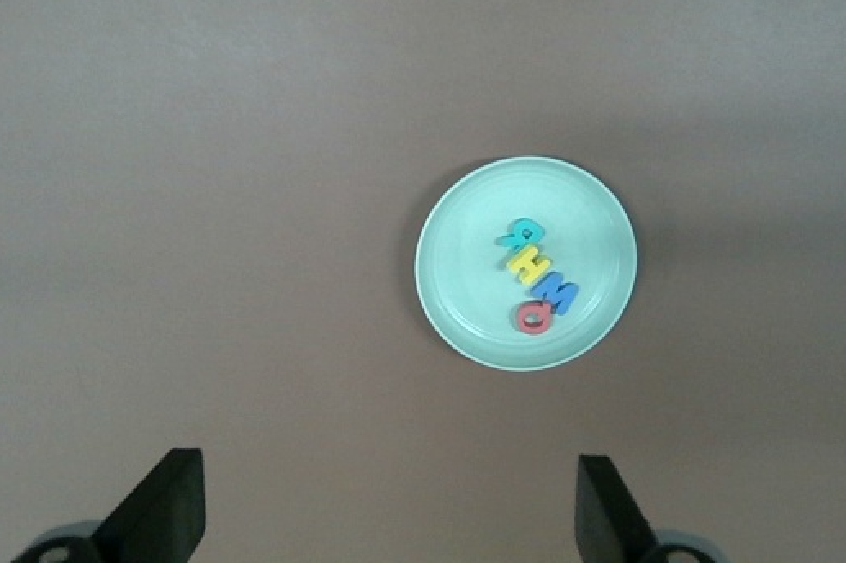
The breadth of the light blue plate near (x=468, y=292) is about 20cm.
